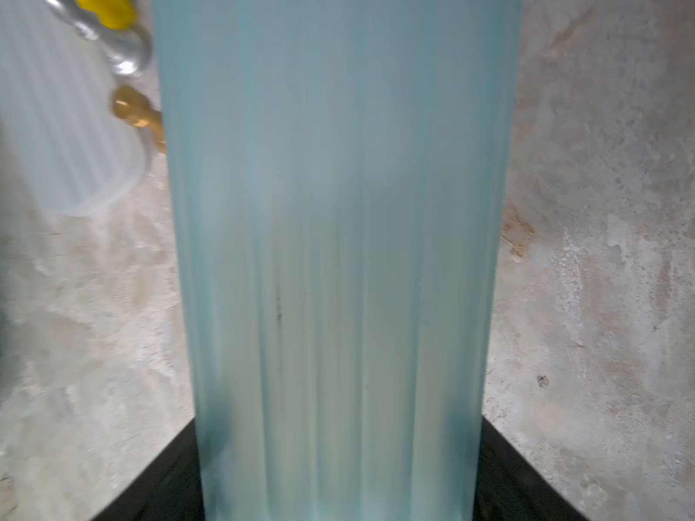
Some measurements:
Q: Estimate the distance from the camera to the surface at (541, 74). Roughly is fine.
A: 171 mm
Q: Depth to the surface at (514, 486), please. Roughly is fine.
A: 67 mm
Q: What's the camera's distance to the surface at (580, 189)? Roughly is fine.
A: 174 mm
Q: Tell me how far it is between the surface at (541, 74) and the surface at (514, 486). Roughly is fine.
A: 192 mm
Q: I need to know: is the surface at (177, 304) over 300 mm from the camera? (yes/no)
A: no
Q: What's the depth of the surface at (507, 400) in this frame? Roughly is fine.
A: 181 mm
